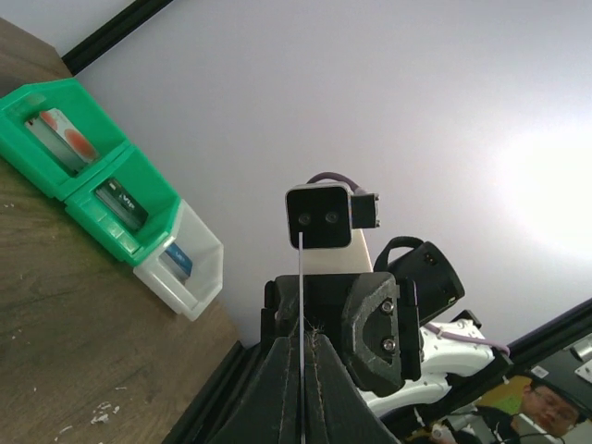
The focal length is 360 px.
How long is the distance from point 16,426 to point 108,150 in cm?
41.7

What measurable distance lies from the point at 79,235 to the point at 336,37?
0.607m

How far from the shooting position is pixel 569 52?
0.704 metres

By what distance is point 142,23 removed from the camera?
779 millimetres

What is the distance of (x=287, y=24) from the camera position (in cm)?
75.2

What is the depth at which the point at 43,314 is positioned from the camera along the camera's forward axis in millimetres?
353

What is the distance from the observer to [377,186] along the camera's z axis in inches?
29.39

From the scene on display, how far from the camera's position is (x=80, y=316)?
39.3 centimetres

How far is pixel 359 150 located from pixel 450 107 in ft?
0.656

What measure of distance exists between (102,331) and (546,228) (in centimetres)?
79.1

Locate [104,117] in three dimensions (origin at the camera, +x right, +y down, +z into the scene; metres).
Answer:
(-0.305, -0.167, 0.560)

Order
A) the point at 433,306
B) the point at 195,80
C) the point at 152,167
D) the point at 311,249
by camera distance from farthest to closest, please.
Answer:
the point at 195,80, the point at 152,167, the point at 433,306, the point at 311,249

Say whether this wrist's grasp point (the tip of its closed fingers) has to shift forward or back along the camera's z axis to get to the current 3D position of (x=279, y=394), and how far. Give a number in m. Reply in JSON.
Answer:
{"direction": "back", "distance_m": 0.033}

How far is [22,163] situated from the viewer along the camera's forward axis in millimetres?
418

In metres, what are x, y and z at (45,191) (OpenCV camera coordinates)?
(-0.312, -0.042, 0.441)

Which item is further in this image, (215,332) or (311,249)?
(215,332)

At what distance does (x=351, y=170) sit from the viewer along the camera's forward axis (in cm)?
75.0

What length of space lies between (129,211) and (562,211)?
810mm

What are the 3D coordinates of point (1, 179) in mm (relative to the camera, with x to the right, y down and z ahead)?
(-339, -52, 407)

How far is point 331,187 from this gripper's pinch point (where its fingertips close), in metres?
0.154

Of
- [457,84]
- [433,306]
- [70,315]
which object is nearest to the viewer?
[433,306]

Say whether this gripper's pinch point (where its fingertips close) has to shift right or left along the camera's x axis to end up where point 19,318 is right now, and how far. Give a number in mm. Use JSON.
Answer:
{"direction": "left", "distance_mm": 259}

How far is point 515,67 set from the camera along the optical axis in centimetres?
71.4

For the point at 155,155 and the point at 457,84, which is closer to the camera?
the point at 457,84

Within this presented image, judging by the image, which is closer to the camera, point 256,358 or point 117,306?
point 117,306

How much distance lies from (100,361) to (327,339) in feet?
1.268

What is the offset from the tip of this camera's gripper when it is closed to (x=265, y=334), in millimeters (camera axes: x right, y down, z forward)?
(-23, 38, 147)
